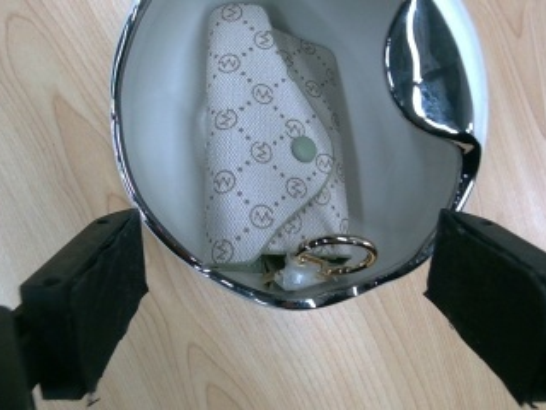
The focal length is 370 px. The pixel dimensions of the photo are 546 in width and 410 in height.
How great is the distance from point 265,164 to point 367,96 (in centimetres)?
6.4

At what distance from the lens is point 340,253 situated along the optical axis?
0.129 metres

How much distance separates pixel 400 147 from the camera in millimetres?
147

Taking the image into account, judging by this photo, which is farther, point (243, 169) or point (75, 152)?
point (75, 152)

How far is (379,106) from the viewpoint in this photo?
0.526 ft

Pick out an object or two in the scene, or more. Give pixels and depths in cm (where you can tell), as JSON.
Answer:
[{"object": "patterned fabric pouch", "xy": [261, 128], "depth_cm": 13.8}, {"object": "chrome-rimmed white bowl", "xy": [152, 120], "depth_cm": 15.5}, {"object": "gold ring", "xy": [338, 255]}]

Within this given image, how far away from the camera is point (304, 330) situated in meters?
0.232

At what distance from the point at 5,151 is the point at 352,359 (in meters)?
0.234

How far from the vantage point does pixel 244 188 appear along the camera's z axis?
0.425 feet

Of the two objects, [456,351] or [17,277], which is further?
[456,351]

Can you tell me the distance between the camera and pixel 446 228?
0.089m

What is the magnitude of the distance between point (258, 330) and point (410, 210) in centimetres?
12.8

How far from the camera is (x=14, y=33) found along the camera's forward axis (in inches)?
6.93

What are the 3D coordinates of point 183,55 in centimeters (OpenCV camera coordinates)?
(-3.9, -6.4, 15.8)

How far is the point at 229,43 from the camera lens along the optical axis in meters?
0.146

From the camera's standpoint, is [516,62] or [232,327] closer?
[232,327]

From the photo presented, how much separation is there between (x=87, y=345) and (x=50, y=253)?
15.1 cm

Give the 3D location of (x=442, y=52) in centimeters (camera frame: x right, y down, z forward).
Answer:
(4.7, -4.2, 10.4)
